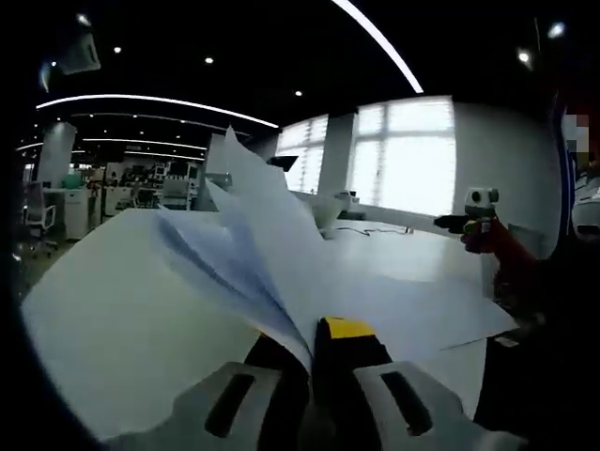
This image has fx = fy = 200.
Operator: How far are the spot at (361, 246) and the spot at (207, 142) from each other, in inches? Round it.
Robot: 255 inches
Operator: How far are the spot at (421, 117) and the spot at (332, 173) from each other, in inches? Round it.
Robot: 72 inches
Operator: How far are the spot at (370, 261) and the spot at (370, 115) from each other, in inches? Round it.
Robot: 129 inches
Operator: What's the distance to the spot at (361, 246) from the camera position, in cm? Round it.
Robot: 65 centimetres
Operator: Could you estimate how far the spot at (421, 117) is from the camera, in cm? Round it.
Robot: 216 centimetres
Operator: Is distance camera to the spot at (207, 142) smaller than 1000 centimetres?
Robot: Yes
